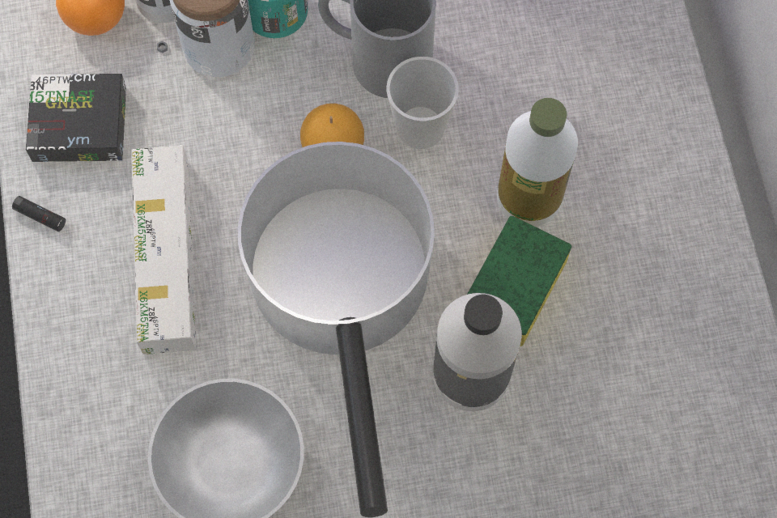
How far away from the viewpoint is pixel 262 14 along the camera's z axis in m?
1.392

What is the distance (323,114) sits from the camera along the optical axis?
1.350 m

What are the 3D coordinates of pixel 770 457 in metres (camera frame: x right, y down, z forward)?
(0.336, 0.175, 1.292)

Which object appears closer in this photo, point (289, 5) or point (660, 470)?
point (660, 470)

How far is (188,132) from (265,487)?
35.5 cm

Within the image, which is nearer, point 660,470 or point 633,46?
point 660,470

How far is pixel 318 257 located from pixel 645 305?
0.303 metres

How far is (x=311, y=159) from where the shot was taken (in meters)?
1.314

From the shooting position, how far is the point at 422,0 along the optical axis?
1366mm

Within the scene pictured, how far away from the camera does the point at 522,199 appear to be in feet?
4.316

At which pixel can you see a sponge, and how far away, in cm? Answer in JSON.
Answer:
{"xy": [523, 269], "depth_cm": 131.2}

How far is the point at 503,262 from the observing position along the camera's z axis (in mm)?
1314

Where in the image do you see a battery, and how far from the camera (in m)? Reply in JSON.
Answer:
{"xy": [39, 214], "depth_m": 1.358}

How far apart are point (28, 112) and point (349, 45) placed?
12.36 inches

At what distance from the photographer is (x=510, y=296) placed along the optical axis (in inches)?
51.29

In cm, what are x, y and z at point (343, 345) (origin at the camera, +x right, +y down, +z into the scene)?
(-3.8, 7.2, 122.7)

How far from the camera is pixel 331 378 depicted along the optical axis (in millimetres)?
1317

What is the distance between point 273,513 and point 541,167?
1.220ft

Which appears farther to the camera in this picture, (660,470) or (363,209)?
(363,209)
